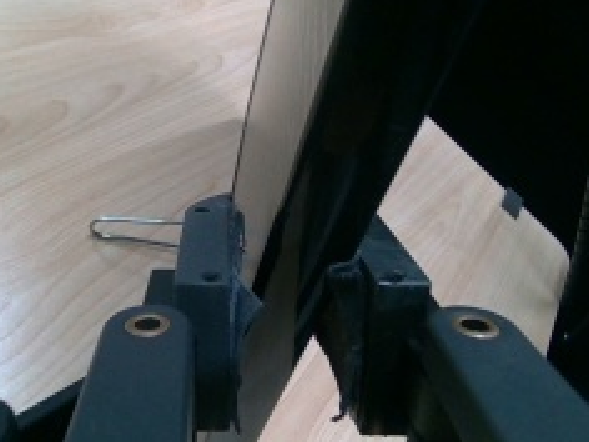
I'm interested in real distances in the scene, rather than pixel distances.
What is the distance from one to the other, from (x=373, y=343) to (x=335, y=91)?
37 millimetres

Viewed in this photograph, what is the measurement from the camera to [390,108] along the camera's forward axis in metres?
0.071

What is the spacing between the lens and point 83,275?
0.832ft

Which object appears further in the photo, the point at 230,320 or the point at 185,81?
the point at 185,81

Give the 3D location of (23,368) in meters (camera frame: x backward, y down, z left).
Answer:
(-0.211, 0.062, 0.113)

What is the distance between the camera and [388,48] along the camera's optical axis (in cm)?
6.7

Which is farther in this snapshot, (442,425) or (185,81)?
(185,81)

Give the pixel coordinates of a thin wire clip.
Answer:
(133,230)

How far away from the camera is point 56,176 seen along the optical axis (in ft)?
0.916

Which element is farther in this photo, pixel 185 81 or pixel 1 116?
pixel 185 81

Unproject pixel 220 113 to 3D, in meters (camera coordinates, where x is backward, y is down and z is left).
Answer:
(-0.398, -0.079, 0.055)

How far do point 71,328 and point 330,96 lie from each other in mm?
204

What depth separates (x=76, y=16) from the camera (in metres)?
0.372

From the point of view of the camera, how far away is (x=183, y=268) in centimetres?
8.3

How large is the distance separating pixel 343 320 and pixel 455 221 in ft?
1.420

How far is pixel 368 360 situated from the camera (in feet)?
0.271

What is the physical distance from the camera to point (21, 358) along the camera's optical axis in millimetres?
213
